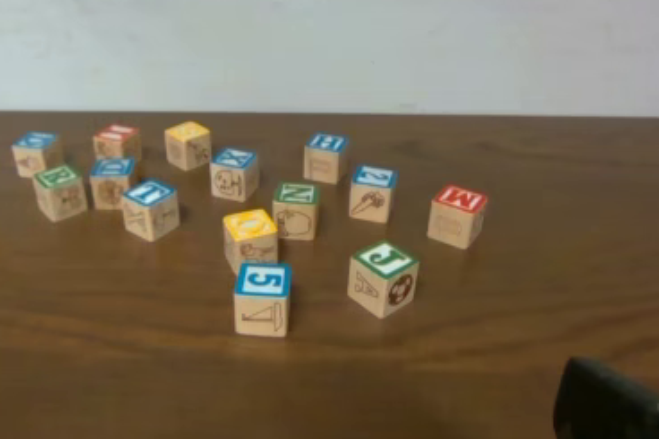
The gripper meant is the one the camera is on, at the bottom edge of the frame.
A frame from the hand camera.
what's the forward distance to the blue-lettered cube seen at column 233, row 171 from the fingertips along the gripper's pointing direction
353 millimetres
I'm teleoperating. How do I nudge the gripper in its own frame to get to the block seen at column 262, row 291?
right by 5 millimetres, down by 107 millimetres and forward by 205 millimetres
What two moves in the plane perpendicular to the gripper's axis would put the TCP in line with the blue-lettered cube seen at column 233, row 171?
left by 16 millimetres and down by 92 millimetres
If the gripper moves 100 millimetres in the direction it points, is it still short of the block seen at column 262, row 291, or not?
yes
